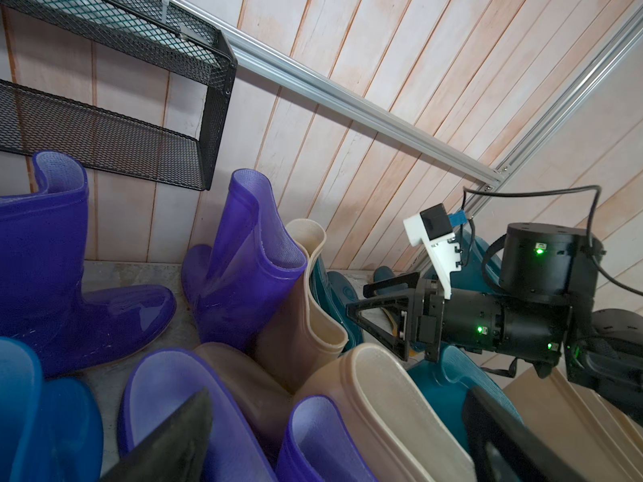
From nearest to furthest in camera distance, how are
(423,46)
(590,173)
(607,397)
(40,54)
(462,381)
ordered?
(607,397) < (462,381) < (40,54) < (423,46) < (590,173)

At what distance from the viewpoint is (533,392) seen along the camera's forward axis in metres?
0.380

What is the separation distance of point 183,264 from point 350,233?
36.9cm

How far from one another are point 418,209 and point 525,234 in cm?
50.1

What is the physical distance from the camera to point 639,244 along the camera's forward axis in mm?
501

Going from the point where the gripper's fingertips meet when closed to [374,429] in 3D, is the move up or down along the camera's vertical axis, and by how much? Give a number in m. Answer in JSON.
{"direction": "down", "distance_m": 0.053}

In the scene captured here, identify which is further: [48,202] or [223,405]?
[48,202]

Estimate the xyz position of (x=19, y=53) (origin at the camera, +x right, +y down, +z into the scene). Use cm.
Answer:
(-31.6, -18.5, 30.7)

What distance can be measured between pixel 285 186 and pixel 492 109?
0.476 m

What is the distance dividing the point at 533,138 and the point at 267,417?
79.1 centimetres

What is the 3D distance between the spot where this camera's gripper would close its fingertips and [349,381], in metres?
0.079

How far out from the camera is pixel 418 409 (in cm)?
17.6

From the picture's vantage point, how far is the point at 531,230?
0.224 meters

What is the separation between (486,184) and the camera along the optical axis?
0.711 metres

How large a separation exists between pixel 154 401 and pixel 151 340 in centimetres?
30.0

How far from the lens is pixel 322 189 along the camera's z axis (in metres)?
0.561

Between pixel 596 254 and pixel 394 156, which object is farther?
pixel 394 156

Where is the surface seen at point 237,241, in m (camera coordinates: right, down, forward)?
(-0.098, 0.001, 0.327)

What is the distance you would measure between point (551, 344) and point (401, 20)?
442mm

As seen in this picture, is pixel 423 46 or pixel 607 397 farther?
pixel 423 46

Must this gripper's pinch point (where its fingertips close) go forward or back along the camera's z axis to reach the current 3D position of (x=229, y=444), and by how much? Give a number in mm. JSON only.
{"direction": "forward", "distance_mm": 48}

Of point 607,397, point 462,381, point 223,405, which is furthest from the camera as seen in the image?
point 462,381

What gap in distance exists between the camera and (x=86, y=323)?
340mm

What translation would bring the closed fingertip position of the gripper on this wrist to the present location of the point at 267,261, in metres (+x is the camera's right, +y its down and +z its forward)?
(-0.056, -0.034, 0.164)

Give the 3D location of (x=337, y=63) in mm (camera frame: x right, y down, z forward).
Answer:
(26, -254, 415)

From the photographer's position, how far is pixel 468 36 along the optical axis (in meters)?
0.450

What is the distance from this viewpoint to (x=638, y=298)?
1.630ft
